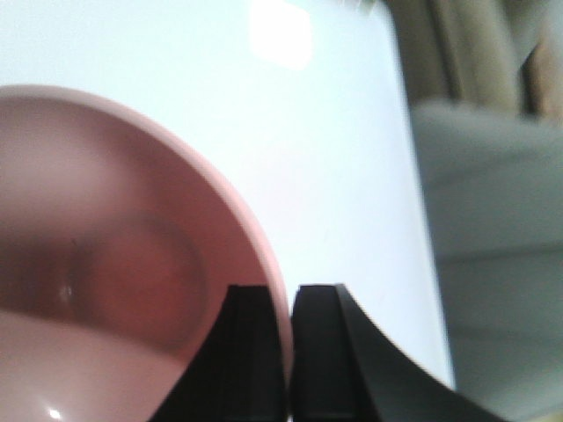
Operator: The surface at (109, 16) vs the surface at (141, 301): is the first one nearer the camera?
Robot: No
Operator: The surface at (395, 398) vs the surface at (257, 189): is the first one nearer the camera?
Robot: Yes
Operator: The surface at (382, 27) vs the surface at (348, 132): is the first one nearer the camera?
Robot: No
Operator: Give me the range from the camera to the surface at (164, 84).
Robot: Roughly 45.9 cm
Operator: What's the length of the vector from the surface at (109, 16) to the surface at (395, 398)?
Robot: Roughly 48.1 cm
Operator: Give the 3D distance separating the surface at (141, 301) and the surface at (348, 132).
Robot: Roughly 48.2 cm
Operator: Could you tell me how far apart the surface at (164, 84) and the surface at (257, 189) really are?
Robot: Roughly 14.8 cm
